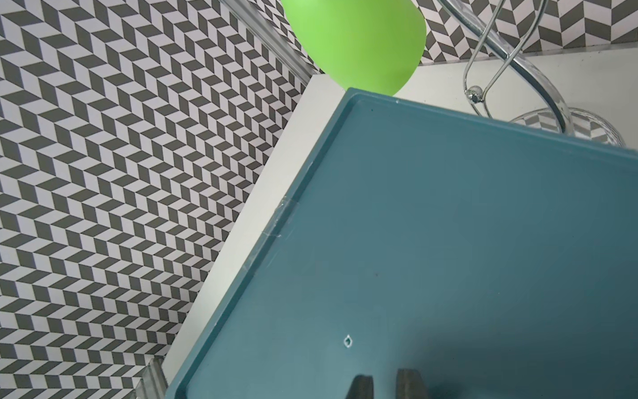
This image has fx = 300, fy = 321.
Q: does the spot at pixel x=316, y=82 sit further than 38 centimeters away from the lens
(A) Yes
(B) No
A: A
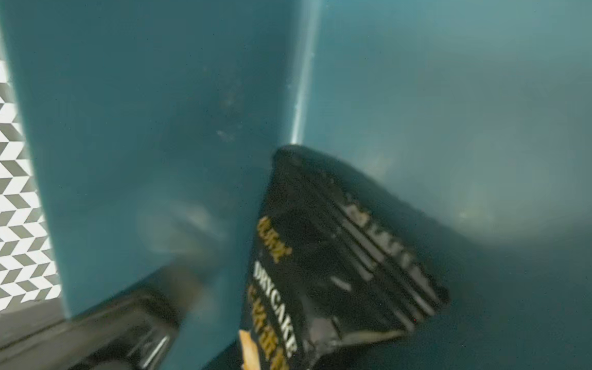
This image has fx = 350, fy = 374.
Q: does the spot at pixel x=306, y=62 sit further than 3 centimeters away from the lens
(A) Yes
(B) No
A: A
